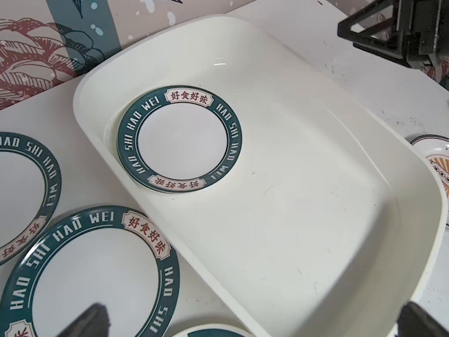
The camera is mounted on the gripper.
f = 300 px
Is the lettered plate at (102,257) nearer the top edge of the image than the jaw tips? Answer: yes
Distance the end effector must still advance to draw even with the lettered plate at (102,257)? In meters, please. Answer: 0.20 m
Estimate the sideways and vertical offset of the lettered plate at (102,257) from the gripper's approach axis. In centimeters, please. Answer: 18 cm left; 18 cm down
